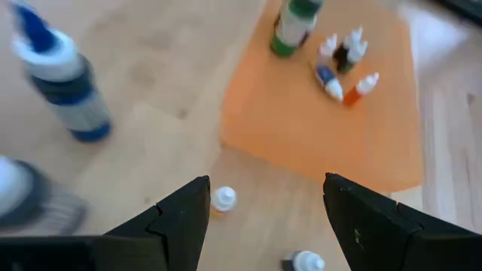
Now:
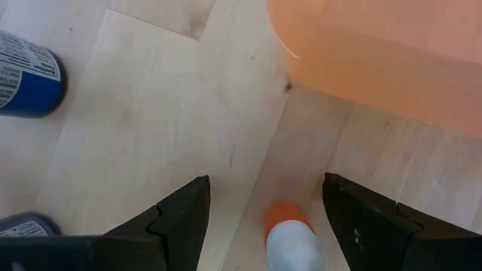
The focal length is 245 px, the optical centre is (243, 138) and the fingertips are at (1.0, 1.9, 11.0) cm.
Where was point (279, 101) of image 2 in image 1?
[217, 152]
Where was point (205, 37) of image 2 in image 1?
[186, 120]
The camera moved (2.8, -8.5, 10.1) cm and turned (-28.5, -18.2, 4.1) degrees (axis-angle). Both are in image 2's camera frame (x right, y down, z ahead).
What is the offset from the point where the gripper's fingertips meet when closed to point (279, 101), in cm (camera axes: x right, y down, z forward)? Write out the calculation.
Match in image 1: (217, 152)
Lens distortion: small
With the camera's turn undone = (217, 152) rotated by (28.5, 18.2, -4.1) degrees = (295, 20)
Parallax in y = 20 − 101 = -81 px
Pixels from centre = 20 − 138 = -118 px
Depth = (focal length × move down − pixels from centre × move ahead) / parallax = (245 × (-8.5) − (-118) × 10.1) / (-81) = (-2082.5 − (-1191.8)) / (-81) = -890.7 / (-81) = 11.0 cm
Right of the camera = (x − centre x) × depth / focal length = (279 − 243) × 11.0 / 245 = 1.6 cm
Down from the camera = (y − centre y) × depth / focal length = (101 − 138) × 11.0 / 245 = -1.7 cm
Offset = (right, down, depth) − fingertips = (1.6, -1.7, 11.0) − (1.0, 1.9, 11.0) = (0.6, -3.6, 0.0) cm
Is that point where the fingertips would close? no
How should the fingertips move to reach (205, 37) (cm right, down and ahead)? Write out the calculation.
Match in image 1: (186, 120)
Lens distortion: small
With the camera's turn undone = (186, 120) rotated by (28.5, 18.2, -4.1) degrees = (257, -16)
Parallax in y = -16 − 37 = -53 px
Pixels from centre = -16 − 138 = -154 px
Depth = (focal length × move down − pixels from centre × move ahead) / parallax = (245 × (-8.5) − (-154) × 10.1) / (-53) = (-2082.5 − (-1555.4)) / (-53) = -527.1 / (-53) = 9.9 cm
Right of the camera = (x − centre x) × depth / focal length = (205 − 243) × 9.9 / 245 = -1.5 cm
Down from the camera = (y − centre y) × depth / focal length = (37 − 138) × 9.9 / 245 = -4.1 cm
Offset = (right, down, depth) − fingertips = (-1.5, -4.1, 9.9) − (1.0, 1.9, 11.0) = (-2.5, -6.0, -1.1) cm
Is that point where the fingertips would close? no
